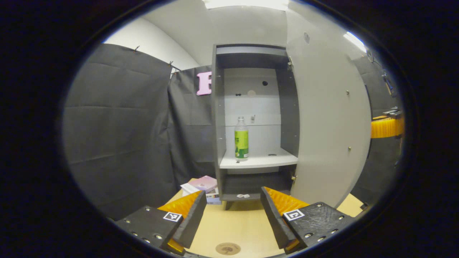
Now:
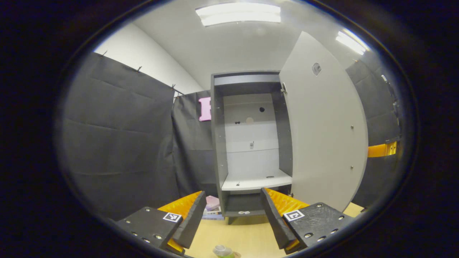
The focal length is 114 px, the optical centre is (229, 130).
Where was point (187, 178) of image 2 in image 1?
[182, 157]
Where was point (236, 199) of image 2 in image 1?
[235, 180]
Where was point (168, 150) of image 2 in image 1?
[162, 126]
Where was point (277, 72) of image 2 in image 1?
[284, 47]
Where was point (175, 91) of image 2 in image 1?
[173, 68]
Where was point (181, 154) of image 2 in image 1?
[177, 130]
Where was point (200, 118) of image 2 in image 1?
[198, 92]
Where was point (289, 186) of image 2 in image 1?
[293, 167]
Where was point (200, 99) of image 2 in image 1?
[198, 74]
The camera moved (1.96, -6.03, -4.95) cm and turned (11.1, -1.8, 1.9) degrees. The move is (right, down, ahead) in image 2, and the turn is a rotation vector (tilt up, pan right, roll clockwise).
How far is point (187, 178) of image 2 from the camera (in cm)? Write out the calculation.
Match in image 1: (182, 157)
Lens distortion: too large to triangulate
Depth by eye: about 105.2 cm
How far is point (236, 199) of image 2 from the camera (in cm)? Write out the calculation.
Match in image 1: (235, 180)
Lens distortion: too large to triangulate
Depth by eye: about 65.4 cm
